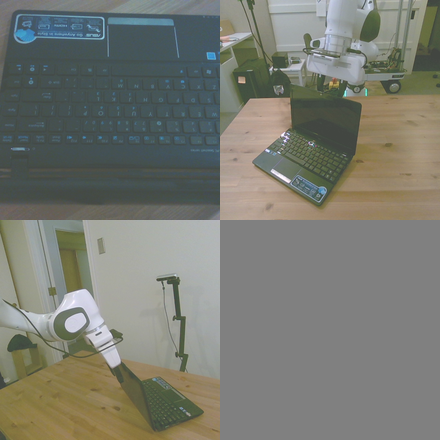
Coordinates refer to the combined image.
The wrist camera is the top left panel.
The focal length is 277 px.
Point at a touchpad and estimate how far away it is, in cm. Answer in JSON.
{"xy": [142, 41], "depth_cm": 33.0}
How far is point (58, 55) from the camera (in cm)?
31.8
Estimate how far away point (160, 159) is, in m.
0.28
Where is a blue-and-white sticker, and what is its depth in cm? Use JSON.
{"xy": [58, 28], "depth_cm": 33.1}
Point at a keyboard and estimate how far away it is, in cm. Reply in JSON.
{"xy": [121, 101], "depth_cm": 30.2}
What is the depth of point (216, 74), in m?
0.32
